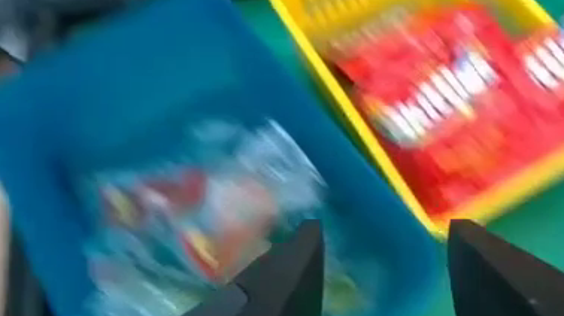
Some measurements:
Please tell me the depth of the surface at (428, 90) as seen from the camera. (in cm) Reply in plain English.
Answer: The camera sees the surface at (428, 90) at a depth of 22 cm.
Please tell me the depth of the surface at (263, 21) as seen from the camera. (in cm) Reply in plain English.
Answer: The camera sees the surface at (263, 21) at a depth of 32 cm.
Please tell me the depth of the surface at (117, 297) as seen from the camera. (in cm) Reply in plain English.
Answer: The camera sees the surface at (117, 297) at a depth of 21 cm.
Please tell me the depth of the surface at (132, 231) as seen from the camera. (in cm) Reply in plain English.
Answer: The camera sees the surface at (132, 231) at a depth of 24 cm.
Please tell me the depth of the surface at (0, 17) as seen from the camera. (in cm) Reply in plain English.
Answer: The camera sees the surface at (0, 17) at a depth of 32 cm.
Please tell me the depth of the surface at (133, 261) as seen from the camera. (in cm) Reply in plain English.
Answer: The camera sees the surface at (133, 261) at a depth of 22 cm.
